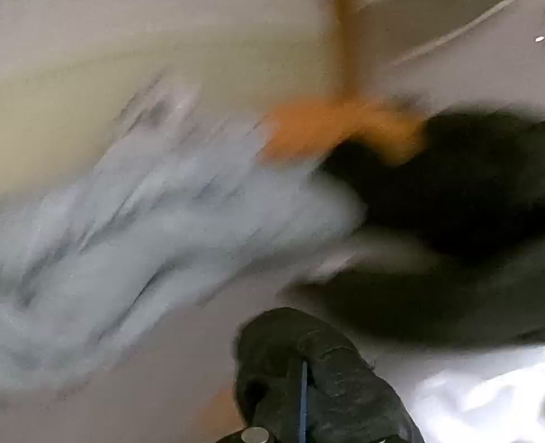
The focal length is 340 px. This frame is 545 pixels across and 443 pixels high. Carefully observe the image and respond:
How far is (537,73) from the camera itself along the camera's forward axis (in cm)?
64.0

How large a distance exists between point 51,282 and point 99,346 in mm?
129

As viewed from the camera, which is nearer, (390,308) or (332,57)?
(390,308)

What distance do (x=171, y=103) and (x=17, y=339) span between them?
0.558m

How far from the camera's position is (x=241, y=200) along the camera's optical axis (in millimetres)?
597

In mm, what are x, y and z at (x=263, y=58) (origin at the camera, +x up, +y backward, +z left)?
(520, -1009, 37)

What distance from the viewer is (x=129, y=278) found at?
0.510 m

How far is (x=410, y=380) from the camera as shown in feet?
1.070

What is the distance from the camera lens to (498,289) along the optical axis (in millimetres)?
284

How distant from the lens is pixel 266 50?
1.009 m

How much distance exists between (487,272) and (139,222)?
19.73 inches

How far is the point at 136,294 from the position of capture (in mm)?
513

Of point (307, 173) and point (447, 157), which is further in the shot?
point (307, 173)

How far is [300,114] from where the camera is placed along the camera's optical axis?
3.012ft

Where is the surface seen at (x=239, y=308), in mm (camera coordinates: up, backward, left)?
(-139, -540, 55)

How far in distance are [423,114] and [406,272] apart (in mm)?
798

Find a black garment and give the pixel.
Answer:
(347, 376)

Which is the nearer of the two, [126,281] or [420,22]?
[126,281]
